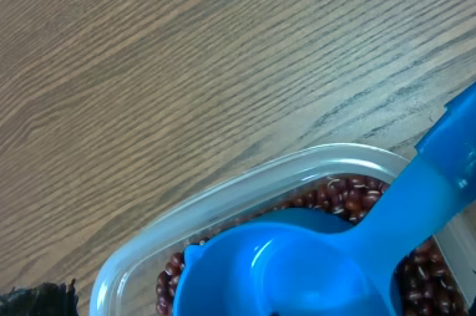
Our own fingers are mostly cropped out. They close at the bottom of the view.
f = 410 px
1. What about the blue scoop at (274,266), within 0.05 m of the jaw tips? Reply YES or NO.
NO
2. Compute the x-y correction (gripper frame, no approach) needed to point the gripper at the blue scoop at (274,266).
0.001 m to the left, then 0.051 m down
